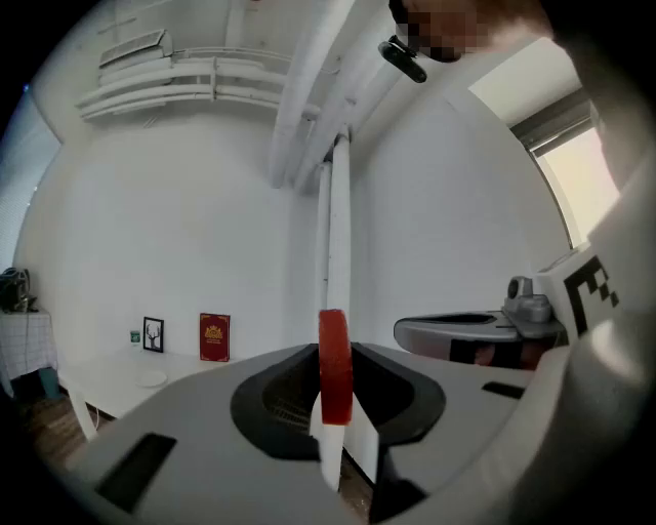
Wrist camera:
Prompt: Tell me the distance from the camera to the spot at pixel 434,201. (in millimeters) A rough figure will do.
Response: 444

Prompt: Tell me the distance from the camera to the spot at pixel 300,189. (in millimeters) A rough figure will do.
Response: 1077

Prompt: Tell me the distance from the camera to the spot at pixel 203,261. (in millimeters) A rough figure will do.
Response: 793

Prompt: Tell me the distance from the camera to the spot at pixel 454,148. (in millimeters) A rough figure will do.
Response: 353

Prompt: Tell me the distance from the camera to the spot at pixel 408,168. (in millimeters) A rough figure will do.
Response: 542

